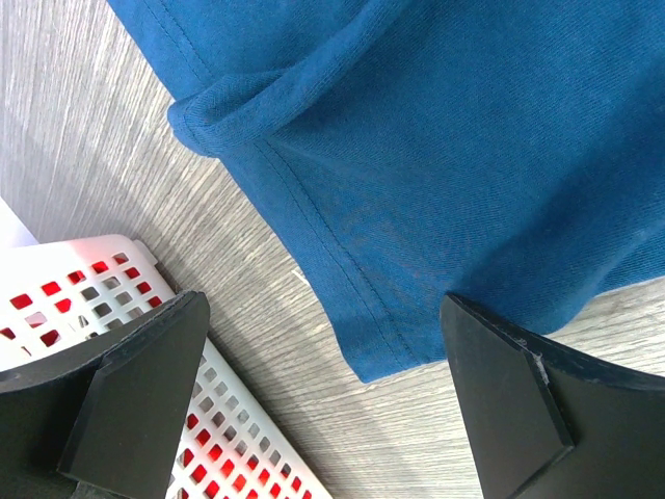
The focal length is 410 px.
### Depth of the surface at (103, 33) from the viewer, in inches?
7.2

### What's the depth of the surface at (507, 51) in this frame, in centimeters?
10.1

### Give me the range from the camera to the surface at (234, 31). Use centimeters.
14.7

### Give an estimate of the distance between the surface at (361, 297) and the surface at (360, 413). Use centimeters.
8.3

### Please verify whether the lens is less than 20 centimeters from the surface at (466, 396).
Yes

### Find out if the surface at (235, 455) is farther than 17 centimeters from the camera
Yes

